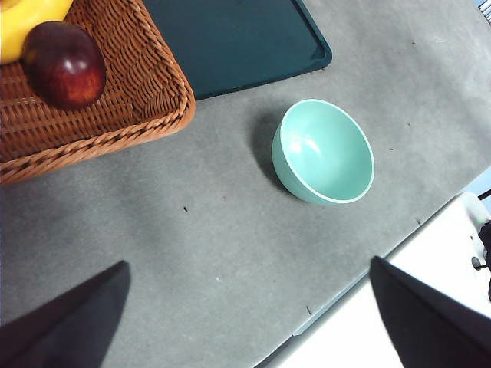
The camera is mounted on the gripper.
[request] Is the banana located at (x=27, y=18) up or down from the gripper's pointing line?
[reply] up
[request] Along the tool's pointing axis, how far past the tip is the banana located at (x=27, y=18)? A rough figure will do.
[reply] roughly 8 in
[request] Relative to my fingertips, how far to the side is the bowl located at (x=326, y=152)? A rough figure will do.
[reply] right 4 in
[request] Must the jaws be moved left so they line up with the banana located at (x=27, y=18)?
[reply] yes
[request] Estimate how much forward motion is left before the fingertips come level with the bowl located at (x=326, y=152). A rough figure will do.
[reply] roughly 12 in
